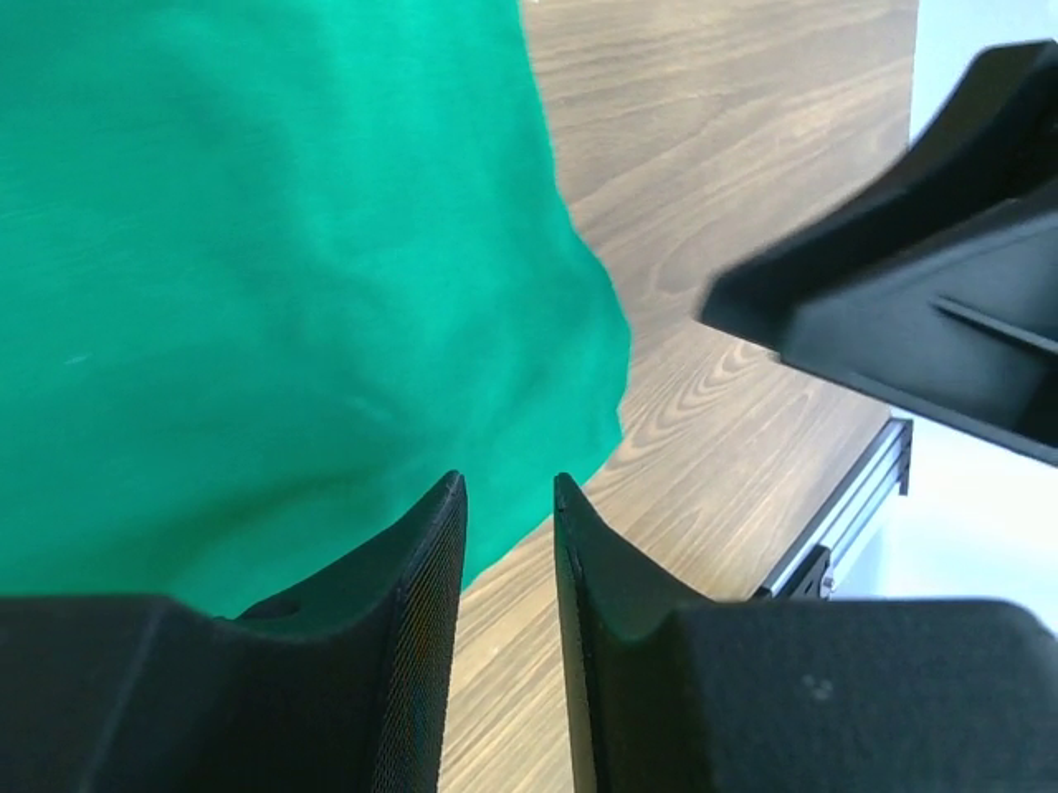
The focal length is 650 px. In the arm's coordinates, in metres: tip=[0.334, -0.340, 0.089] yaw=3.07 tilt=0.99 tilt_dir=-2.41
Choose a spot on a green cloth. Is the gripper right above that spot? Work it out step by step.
Green cloth: pixel (303, 288)
Where the gripper would land: (350, 433)
Error right in the image ≈ -0.013 m
Error up in the image ≈ 0.044 m
Image right, in the arm's axes = (cos(yaw), sin(yaw)) = (cos(3.07), sin(3.07)) = (-0.997, 0.072)
Image up, in the arm's axes = (-sin(yaw), cos(yaw)) = (-0.072, -0.997)
Move = error right × image right + error up × image up = -0.013 × (-0.997, 0.072) + 0.044 × (-0.072, -0.997) = (0.010, -0.045) m
Target = tip + move = (0.334, -0.340) + (0.010, -0.045) = (0.344, -0.385) m
Length of the move = √(0.010² + (-0.045)²) = 0.046 m
Lined up (within 0.02 m)? 0.046 ≥ 0.02, so no
